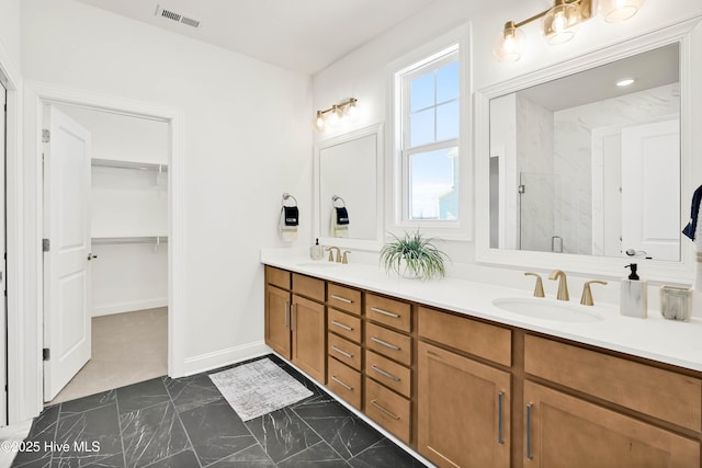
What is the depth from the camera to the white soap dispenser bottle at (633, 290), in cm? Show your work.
Edge pixels: (633, 262), (633, 317)
True span across the view: about 21.7 cm
Span in the image = 317 - 262 = 55 px
Focal length: about 350 px
Depth = focal length * true span / span in the image = 350 * 21.7 / 55 = 138.1 cm
